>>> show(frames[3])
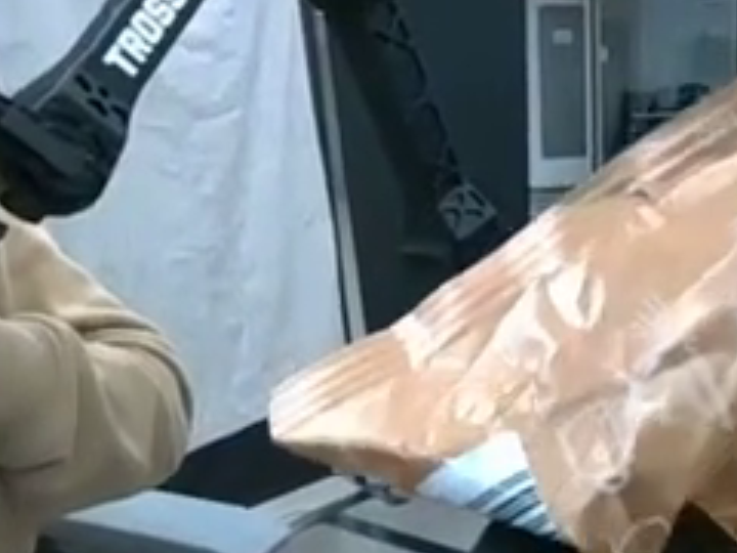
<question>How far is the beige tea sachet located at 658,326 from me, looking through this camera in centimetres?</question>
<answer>9.3 cm</answer>
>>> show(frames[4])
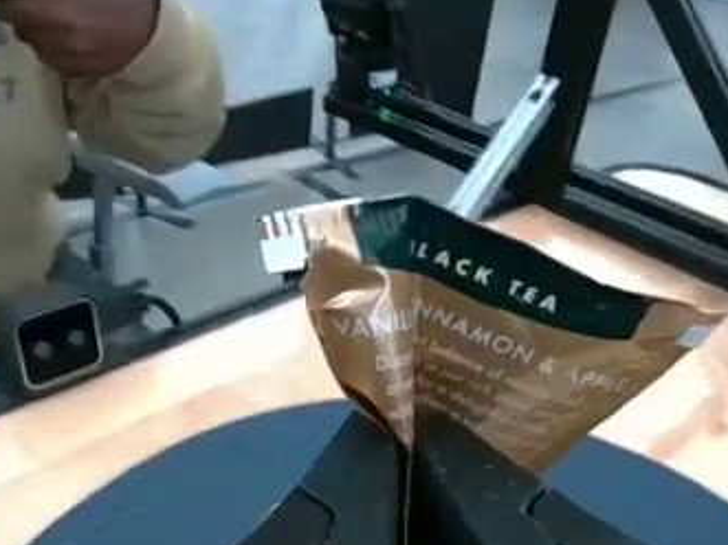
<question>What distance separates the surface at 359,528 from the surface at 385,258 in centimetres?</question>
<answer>3.8 cm</answer>
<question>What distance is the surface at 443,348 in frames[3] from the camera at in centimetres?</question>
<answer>10.0 cm</answer>
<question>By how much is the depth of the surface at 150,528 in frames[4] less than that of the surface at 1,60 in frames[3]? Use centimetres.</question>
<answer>182.1 cm</answer>
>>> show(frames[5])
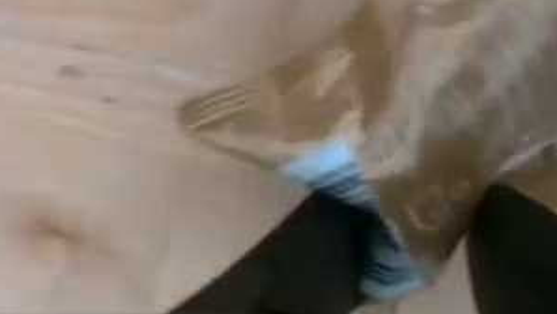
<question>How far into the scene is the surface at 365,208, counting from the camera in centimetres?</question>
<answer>8.6 cm</answer>
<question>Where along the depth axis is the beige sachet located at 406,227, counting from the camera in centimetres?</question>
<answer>8.4 cm</answer>
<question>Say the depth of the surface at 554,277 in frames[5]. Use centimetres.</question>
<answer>6.6 cm</answer>
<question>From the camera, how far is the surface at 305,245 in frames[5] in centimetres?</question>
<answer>7.5 cm</answer>
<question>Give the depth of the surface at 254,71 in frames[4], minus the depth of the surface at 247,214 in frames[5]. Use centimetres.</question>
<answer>241.5 cm</answer>
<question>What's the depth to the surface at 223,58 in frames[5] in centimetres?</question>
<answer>7.8 cm</answer>
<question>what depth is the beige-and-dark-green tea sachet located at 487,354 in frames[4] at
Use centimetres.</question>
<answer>10.4 cm</answer>
